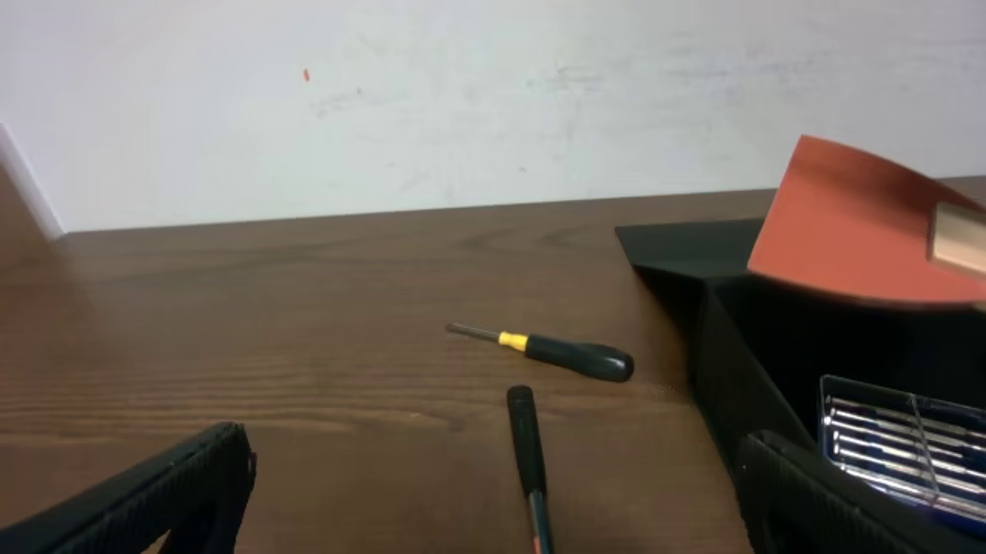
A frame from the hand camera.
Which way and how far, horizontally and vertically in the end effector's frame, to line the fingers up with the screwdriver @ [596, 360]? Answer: 6.9 centimetres to the right, 13.1 centimetres down
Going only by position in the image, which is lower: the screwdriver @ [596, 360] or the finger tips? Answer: the finger tips
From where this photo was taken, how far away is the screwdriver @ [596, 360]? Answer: 34.5 centimetres
